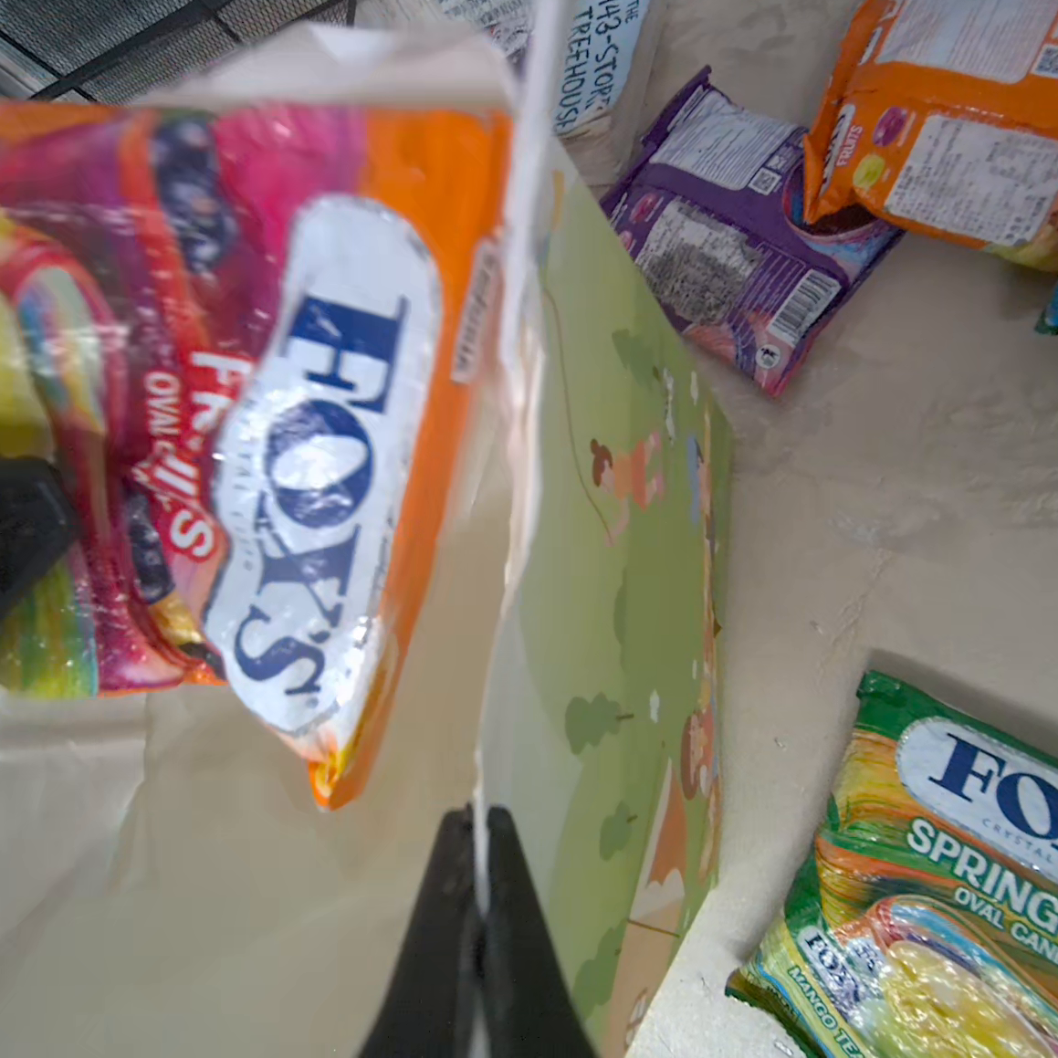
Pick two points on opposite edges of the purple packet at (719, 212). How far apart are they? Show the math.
Physical size ≈ 14.3 cm
Opposite edges: (639, 151), (840, 305)
Size in pixels = √((840 − 639)² + (305 − 151)²) = 253 px
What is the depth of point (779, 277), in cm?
30.9
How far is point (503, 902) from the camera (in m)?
0.073
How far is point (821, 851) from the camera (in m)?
0.251
